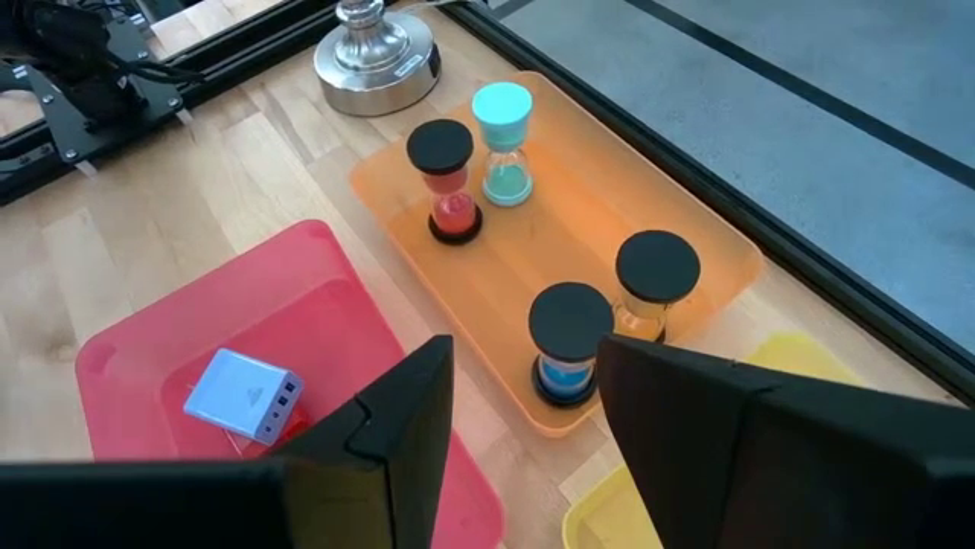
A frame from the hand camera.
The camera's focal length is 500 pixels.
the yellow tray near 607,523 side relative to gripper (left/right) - right
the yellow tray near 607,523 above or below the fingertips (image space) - below
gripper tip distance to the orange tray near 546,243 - 31.1 cm
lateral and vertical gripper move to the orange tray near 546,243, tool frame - right: 3.9 cm / down: 6.6 cm
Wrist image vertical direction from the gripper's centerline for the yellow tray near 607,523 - down
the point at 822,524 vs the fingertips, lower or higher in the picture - lower
